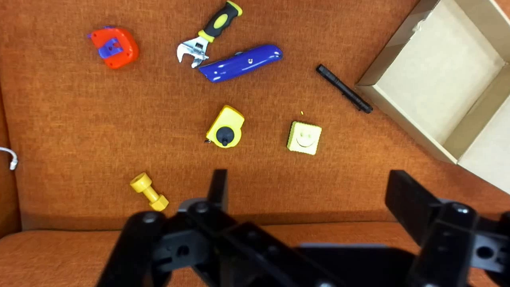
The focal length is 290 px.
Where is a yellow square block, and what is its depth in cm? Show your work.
Pixel: (304, 138)
Edge pixels: (289, 135), (318, 141)
Span in pixels = sqrt((318 - 289)^2 + (141 - 135)^2) = 30 px
Physical span ≈ 5.4 cm
Depth = focal length * physical span / span in pixels = 290 * 5.4 / 30 = 52.2 cm
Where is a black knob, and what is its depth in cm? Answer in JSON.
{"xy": [225, 135], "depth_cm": 47.2}
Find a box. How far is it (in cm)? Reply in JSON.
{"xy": [442, 71], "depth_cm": 55.2}
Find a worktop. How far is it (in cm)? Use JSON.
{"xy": [79, 131], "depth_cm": 46.0}
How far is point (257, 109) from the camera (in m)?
0.51
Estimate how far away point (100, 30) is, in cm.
41.6
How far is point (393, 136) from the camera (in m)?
0.56
